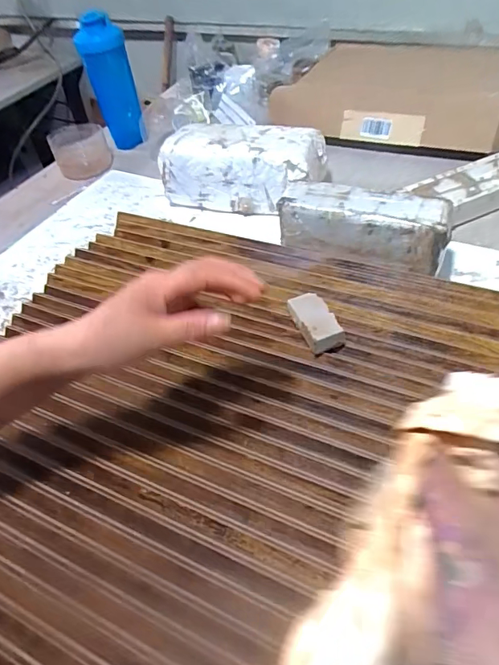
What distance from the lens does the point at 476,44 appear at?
991 millimetres

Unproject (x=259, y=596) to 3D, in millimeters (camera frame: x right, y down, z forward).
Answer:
(7, 196, 353)

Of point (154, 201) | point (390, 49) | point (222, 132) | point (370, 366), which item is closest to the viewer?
point (370, 366)

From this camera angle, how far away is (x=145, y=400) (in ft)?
1.603

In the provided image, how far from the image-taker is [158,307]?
1.106 ft

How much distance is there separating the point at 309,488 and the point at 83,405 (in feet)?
0.812

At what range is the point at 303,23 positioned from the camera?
1.202 meters

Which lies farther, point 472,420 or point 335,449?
point 335,449

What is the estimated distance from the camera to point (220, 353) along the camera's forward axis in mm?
523

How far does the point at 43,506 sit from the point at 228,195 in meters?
0.542

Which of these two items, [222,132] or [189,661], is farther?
[222,132]

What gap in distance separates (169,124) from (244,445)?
2.753 ft

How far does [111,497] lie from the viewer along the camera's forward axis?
0.419 metres

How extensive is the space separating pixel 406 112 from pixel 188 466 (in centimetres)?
73.7

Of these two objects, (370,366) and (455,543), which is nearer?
(455,543)

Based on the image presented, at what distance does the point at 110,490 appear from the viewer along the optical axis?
0.424m

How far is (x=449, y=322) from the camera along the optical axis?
1.710ft

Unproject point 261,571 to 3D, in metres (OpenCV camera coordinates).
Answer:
(0.009, 0.184, 0.365)

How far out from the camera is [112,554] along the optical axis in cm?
38.5

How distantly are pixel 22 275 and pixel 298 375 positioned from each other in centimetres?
50.3

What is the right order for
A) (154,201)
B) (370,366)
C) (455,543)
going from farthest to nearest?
(154,201) > (370,366) > (455,543)

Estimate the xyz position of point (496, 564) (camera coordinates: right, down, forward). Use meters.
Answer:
(0.102, 0.095, 0.195)

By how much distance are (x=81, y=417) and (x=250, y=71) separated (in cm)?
93.1
